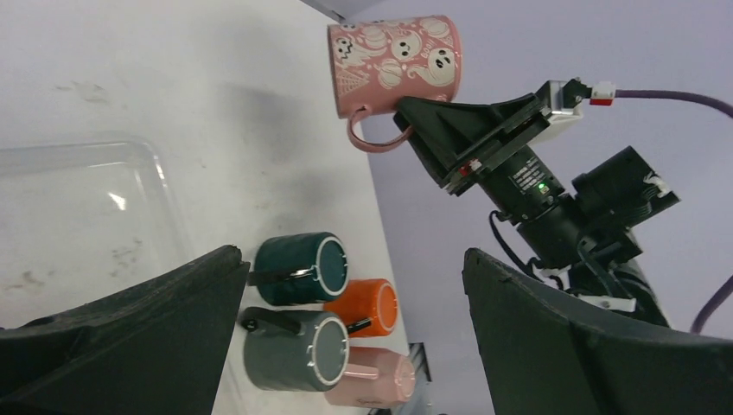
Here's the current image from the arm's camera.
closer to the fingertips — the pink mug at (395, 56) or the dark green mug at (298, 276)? pink mug
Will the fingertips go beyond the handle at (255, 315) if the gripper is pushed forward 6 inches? yes
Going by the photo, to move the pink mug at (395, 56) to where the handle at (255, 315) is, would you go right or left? left
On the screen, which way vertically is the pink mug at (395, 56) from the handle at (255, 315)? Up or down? up
